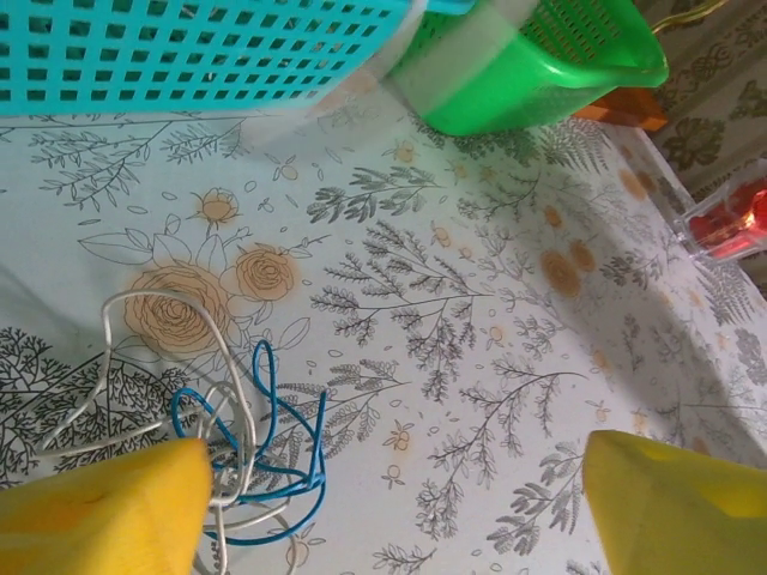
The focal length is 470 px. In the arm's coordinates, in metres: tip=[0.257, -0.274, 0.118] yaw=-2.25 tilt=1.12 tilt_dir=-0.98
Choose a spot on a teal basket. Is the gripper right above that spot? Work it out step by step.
Teal basket: at (76, 56)
Where the gripper would land: (251, 518)
Gap right in the picture ≈ -0.099 m
Gap up in the picture ≈ 0.135 m
Picture right, in the arm's axes = (cos(yaw), sin(yaw)) = (cos(-2.25), sin(-2.25)) = (-0.628, -0.778)
Picture up, in the arm's axes = (-sin(yaw), cos(yaw)) = (0.778, -0.628)
Move = gap right × picture right + gap up × picture up = -0.099 × (-0.628, -0.778) + 0.135 × (0.778, -0.628) = (0.167, -0.008) m
Target = tip + move = (0.257, -0.274) + (0.167, -0.008) = (0.424, -0.282) m
Length of the move = √(0.167² + (-0.008)²) = 0.167 m
Lined up (within 0.02 m)? 0.167 ≥ 0.02, so no
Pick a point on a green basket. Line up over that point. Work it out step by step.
Green basket: at (475, 77)
Where the gripper would land: (251, 518)
Gap right in the picture ≈ 0.078 m
Gap up in the picture ≈ 0.236 m
Picture right, in the arm's axes = (cos(yaw), sin(yaw)) = (cos(-2.25), sin(-2.25)) = (-0.628, -0.778)
Picture up, in the arm's axes = (-sin(yaw), cos(yaw)) = (0.778, -0.628)
Move = gap right × picture right + gap up × picture up = 0.078 × (-0.628, -0.778) + 0.236 × (0.778, -0.628) = (0.135, -0.209) m
Target = tip + move = (0.257, -0.274) + (0.135, -0.209) = (0.392, -0.483) m
Length of the move = √(0.135² + (-0.209)²) = 0.249 m
Lined up before moving (within 0.02 m)? 0.249 ≥ 0.02, so no
